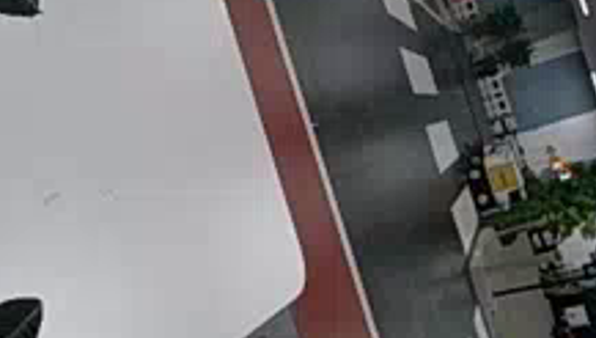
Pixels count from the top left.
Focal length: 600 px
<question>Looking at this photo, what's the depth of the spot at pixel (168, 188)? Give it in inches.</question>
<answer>Seen from the camera, the spot at pixel (168, 188) lies at a depth of 17.8 in.</answer>
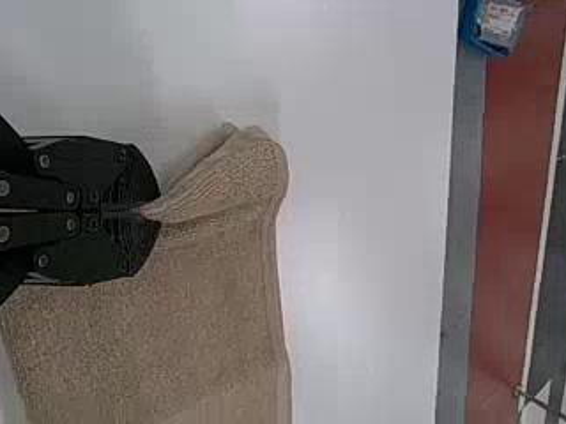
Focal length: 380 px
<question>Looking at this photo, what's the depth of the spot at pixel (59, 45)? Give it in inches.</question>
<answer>Seen from the camera, the spot at pixel (59, 45) lies at a depth of 7.1 in.</answer>
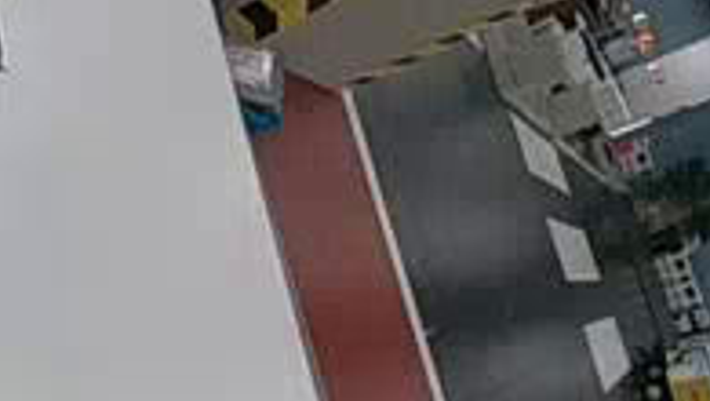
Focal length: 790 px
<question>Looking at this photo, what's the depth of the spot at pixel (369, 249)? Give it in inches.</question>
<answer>Seen from the camera, the spot at pixel (369, 249) lies at a depth of 120.5 in.</answer>
